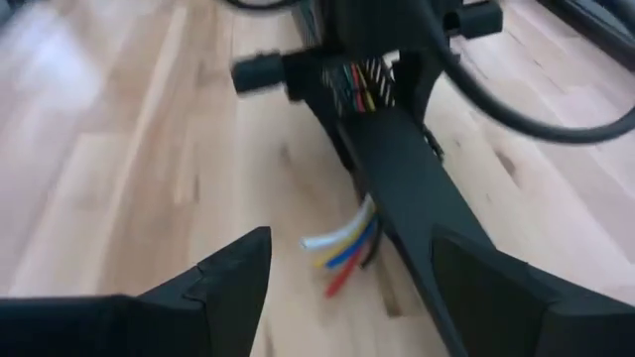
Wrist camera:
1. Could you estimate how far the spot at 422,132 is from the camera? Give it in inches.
8.9 in, roughly.
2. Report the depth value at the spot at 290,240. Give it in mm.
Maybe 218 mm.
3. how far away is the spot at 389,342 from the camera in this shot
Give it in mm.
About 180 mm from the camera.
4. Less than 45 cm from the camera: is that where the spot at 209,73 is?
Yes
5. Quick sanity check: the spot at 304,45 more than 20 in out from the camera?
No
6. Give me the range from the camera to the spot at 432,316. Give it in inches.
It's about 6.6 in away.
